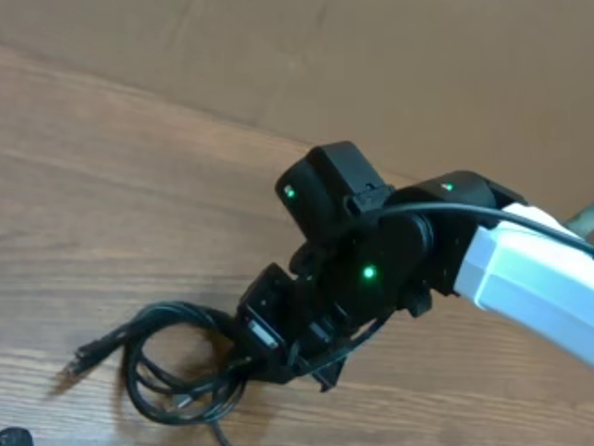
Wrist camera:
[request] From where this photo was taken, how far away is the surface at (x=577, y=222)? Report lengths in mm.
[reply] Around 1137 millimetres
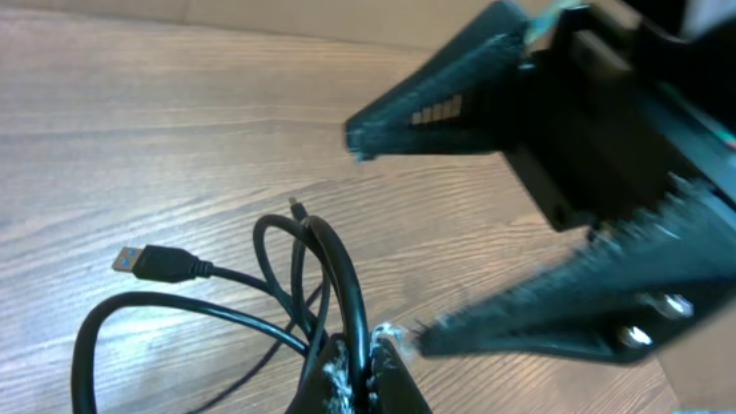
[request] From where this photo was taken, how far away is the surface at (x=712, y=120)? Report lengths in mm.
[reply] Around 119 millimetres
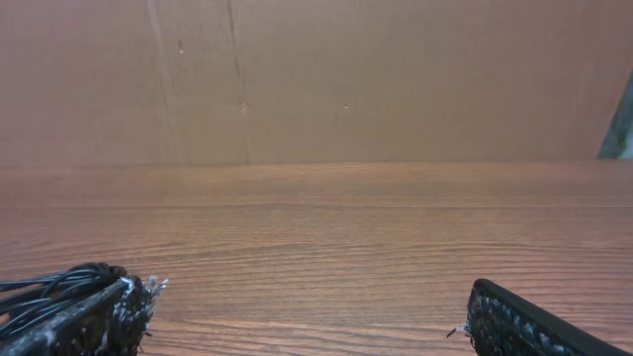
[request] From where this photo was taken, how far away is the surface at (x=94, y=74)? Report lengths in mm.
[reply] Around 594 millimetres
